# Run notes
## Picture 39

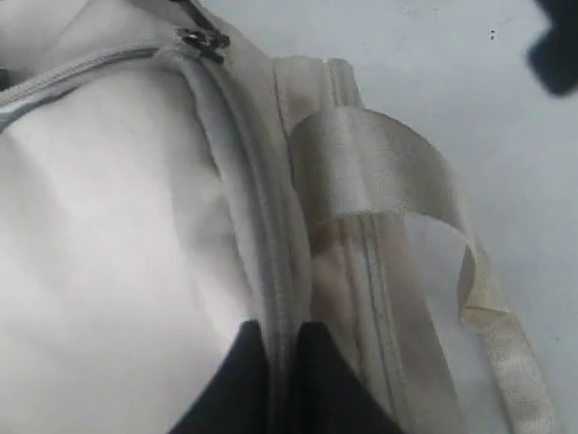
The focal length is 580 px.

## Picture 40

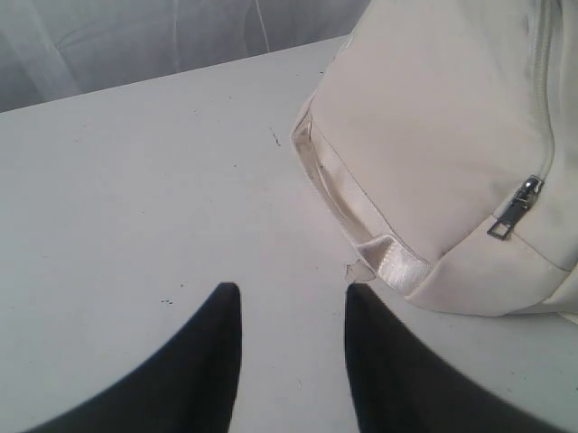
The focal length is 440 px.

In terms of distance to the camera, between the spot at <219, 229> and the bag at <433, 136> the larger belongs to the spot at <219, 229>.
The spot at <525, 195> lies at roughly 246 mm from the camera.
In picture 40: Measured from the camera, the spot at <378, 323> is 101 mm away.
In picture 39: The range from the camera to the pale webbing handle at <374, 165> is 146 mm.
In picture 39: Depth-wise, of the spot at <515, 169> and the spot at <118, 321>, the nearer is the spot at <118, 321>.
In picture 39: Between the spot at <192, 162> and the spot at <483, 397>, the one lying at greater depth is the spot at <483, 397>.
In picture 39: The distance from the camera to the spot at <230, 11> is 388 mm.
